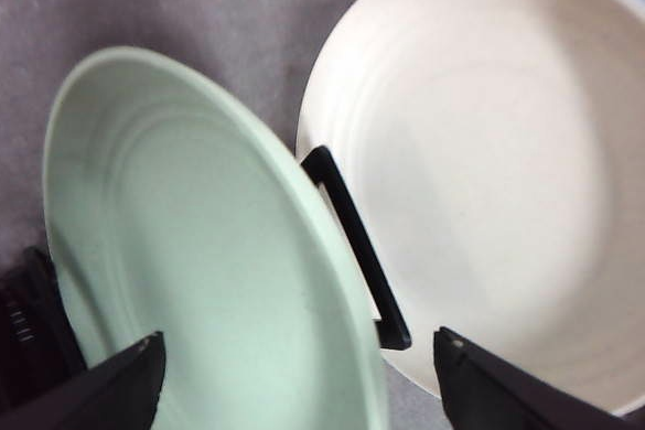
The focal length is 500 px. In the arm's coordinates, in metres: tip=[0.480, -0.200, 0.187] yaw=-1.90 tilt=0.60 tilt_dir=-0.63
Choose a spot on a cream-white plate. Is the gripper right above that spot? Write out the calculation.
Cream-white plate: at (491, 179)
Going straight down, the gripper lands at: (274, 348)
Gap right in the picture ≈ 0.100 m
Gap up in the picture ≈ 0.073 m
Picture right, in the arm's axes = (cos(yaw), sin(yaw)) = (cos(-1.90), sin(-1.90)) = (-0.323, -0.946)
Picture up, in the arm's axes = (-sin(yaw), cos(yaw)) = (0.946, -0.323)
Move = gap right × picture right + gap up × picture up = 0.100 × (-0.323, -0.946) + 0.073 × (0.946, -0.323) = (0.037, -0.118) m
Target = tip + move = (0.480, -0.200) + (0.037, -0.118) = (0.517, -0.318) m
Length of the move = √(0.037² + (-0.118)²) = 0.124 m
Lined up (within 0.02 m)? 0.124 ≥ 0.02, so no
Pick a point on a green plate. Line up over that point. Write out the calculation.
Green plate: at (205, 300)
Going straight down, the gripper lands at: (274, 348)
Gap right in the picture ≈ -0.024 m
Gap up in the picture ≈ 0.020 m
Picture right, in the arm's axes = (cos(yaw), sin(yaw)) = (cos(-1.90), sin(-1.90)) = (-0.323, -0.946)
Picture up, in the arm's axes = (-sin(yaw), cos(yaw)) = (0.946, -0.323)
Move = gap right × picture right + gap up × picture up = -0.024 × (-0.323, -0.946) + 0.020 × (0.946, -0.323) = (0.027, 0.016) m
Target = tip + move = (0.480, -0.200) + (0.027, 0.016) = (0.507, -0.184) m
Length of the move = √(0.027² + 0.016²) = 0.031 m
Lined up already (within 0.02 m)? 0.031 ≥ 0.02, so no
